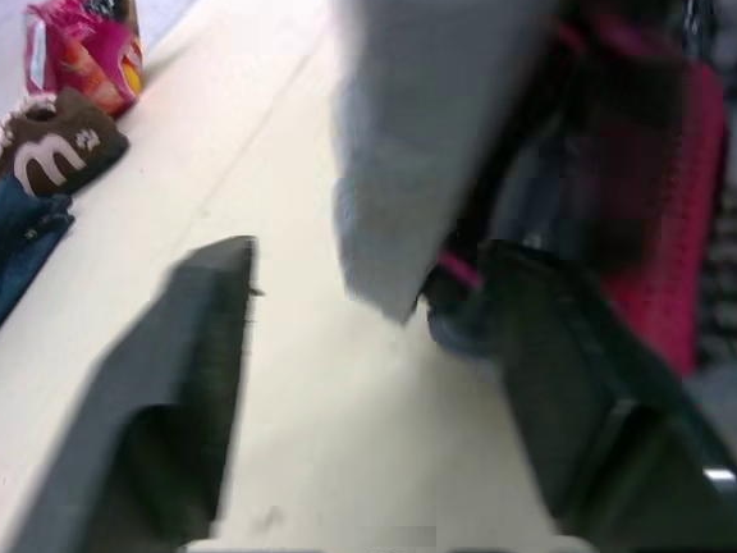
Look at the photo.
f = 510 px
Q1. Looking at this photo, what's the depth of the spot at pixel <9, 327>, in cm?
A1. 28.0 centimetres

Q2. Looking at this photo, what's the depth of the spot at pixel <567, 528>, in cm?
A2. 7.3 centimetres

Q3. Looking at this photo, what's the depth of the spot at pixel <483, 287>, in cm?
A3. 10.2 centimetres

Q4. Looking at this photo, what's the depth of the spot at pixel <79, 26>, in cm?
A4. 33.2 centimetres

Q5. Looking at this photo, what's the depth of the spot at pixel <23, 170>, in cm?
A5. 31.1 centimetres

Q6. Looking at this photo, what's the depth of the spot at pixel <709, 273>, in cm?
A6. 9.7 centimetres

